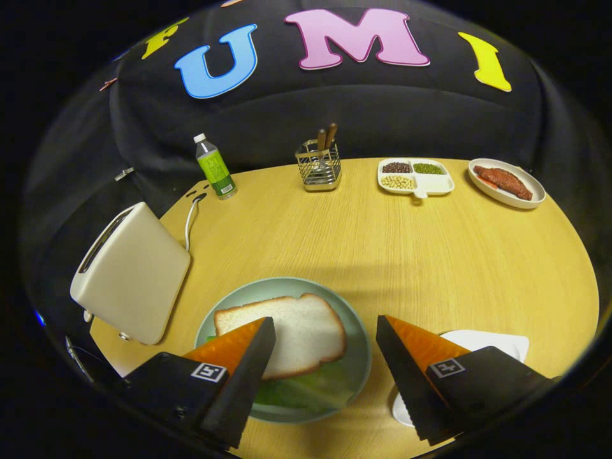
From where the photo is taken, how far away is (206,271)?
343mm

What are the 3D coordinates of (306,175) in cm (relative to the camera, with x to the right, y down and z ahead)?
(-0.1, -13.5, 44.5)

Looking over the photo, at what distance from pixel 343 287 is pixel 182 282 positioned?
27.4 cm

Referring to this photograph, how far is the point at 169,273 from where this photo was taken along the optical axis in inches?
11.22

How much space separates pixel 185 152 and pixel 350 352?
0.921 m

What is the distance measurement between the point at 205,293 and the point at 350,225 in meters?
0.274

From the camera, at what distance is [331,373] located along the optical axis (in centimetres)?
14.9

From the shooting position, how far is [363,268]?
0.266m

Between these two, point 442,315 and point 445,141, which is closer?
point 442,315

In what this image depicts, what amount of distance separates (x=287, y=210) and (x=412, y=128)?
438 mm

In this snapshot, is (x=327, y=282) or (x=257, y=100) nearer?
(x=327, y=282)

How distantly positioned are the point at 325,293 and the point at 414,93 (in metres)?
0.594

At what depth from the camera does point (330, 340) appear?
0.571ft

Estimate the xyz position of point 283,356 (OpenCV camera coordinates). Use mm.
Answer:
(-26, 140, 167)

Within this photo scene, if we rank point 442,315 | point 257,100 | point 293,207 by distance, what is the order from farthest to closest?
point 257,100
point 293,207
point 442,315

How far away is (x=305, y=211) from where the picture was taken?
0.405m

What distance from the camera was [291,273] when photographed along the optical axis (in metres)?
0.291

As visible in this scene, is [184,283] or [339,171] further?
[339,171]

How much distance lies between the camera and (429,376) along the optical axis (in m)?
0.055

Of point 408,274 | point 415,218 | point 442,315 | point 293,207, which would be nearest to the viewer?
point 442,315

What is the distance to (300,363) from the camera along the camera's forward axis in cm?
16.1

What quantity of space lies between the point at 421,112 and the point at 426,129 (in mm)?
63

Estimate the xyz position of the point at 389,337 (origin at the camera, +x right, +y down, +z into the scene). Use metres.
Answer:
(0.053, 0.081, 0.111)
